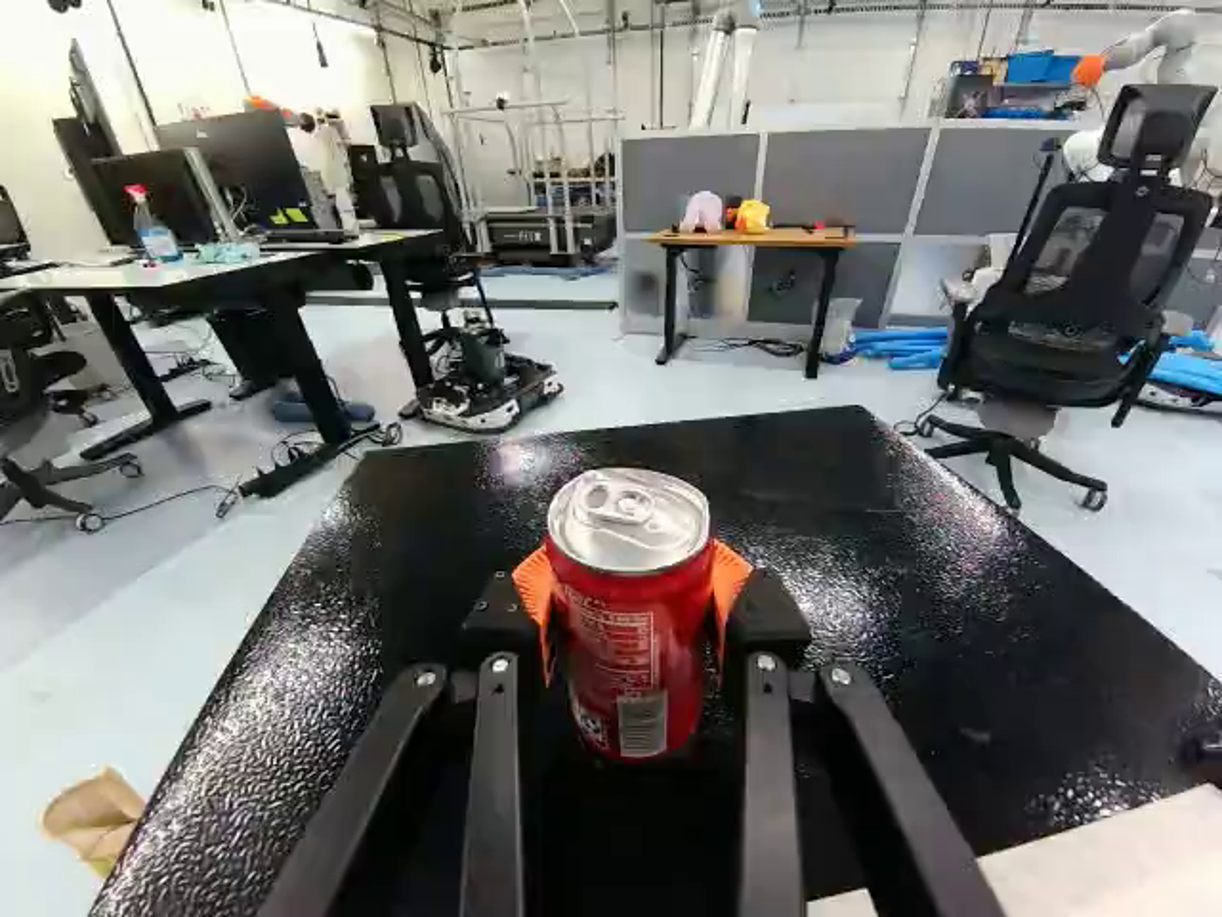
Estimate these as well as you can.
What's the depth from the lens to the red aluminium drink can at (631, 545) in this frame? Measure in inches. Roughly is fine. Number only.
5
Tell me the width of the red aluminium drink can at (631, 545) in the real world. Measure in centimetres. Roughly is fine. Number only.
5
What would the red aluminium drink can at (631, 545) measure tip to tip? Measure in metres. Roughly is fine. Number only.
0.11
